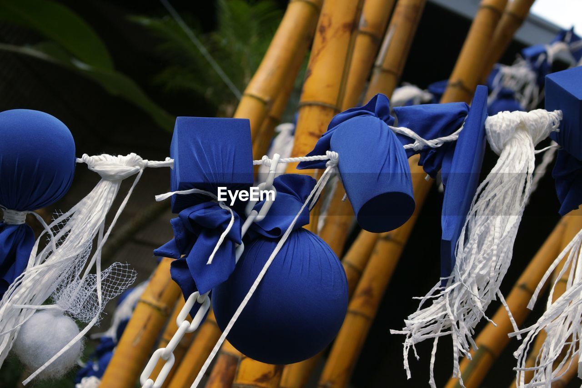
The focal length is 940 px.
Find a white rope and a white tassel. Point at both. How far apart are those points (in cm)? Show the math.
White rope: pixel (269, 261), depth: about 93.5 cm
White tassel: pixel (484, 238), depth: about 97.8 cm
Gap in the image plane: about 22.4 cm
Depth gap = 97.8 - 93.5 = 4.3 cm
Total distance = sqrt(gap in the image plane^2 + depth gap^2) = sqrt(22.4^2 + 4.3^2) = 22.8 cm
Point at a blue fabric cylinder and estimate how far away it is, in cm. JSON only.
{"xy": [369, 165], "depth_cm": 94.6}
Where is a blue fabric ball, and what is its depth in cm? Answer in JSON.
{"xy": [284, 299], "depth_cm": 93.1}
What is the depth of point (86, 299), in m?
1.018
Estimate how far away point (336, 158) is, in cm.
98.2
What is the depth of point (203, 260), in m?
0.922
